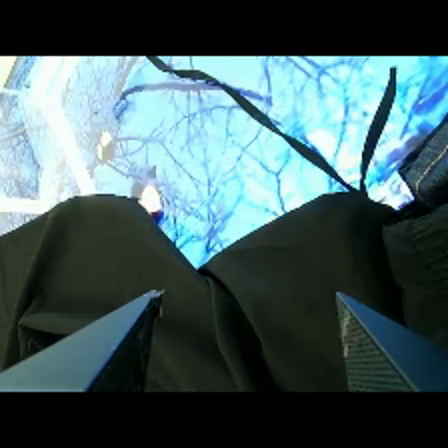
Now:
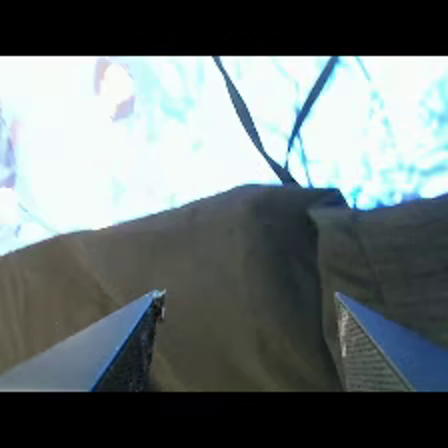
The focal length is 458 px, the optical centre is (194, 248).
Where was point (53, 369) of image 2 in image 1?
on the gripper
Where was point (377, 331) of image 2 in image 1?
on the gripper
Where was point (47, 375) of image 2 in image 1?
on the gripper
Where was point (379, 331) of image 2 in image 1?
on the gripper
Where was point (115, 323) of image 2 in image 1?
on the gripper
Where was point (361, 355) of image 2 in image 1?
on the gripper
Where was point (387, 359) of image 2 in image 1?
on the gripper
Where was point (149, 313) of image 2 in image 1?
on the gripper
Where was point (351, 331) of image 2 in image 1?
on the gripper
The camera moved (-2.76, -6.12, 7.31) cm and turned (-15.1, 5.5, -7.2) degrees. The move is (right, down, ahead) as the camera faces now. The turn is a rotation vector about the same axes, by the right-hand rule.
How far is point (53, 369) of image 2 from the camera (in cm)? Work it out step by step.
Match in image 1: it moves with the camera, so can't triangulate
Depth ≈ 10.9 cm
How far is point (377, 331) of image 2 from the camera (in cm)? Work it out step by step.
Match in image 1: it moves with the camera, so can't triangulate
Depth ≈ 13.2 cm
